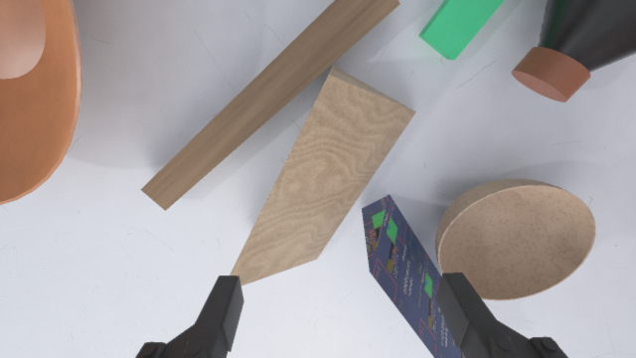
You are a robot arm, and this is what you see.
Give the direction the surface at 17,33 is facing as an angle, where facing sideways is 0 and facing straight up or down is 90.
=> 90°
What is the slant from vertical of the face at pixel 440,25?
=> 90°
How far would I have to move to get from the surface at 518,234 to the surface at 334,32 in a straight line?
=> 20.2 cm
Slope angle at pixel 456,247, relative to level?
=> 46°
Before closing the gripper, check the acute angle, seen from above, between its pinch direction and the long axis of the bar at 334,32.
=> 39°
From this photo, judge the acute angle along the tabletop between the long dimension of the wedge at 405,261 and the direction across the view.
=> 56°
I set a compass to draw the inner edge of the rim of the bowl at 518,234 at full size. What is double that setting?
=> 9.2 cm
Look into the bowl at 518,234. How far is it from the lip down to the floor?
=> 3.6 cm
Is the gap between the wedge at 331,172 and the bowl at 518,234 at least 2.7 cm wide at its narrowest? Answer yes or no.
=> yes
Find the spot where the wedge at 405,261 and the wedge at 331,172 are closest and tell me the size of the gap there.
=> 0.7 cm
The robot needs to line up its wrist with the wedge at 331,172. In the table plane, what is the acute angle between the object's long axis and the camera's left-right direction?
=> 63°
